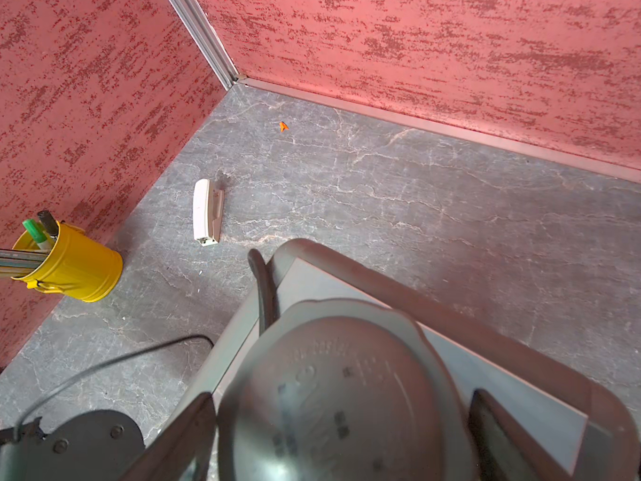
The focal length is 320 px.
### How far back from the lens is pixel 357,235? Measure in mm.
472 millimeters.

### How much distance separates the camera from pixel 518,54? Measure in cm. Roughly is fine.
37 centimeters.

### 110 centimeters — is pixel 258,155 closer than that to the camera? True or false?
True.

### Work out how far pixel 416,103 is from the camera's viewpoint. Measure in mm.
524 millimeters.

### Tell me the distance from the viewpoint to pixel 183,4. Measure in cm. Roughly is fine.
63 centimeters.

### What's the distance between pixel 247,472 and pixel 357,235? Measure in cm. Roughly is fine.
40 centimeters.

